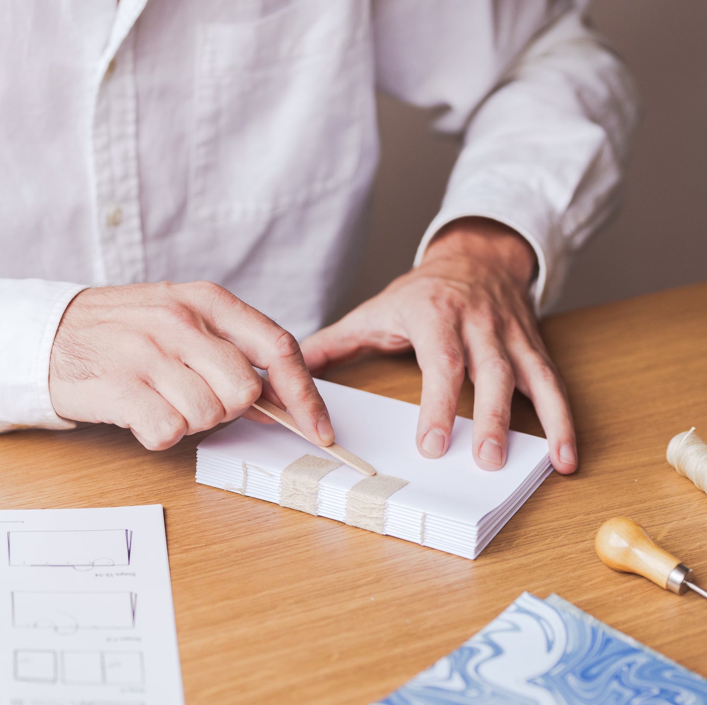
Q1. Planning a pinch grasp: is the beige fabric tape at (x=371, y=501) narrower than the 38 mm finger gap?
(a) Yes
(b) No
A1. a

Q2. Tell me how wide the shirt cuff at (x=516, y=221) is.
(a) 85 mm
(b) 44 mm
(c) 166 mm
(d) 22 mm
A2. a

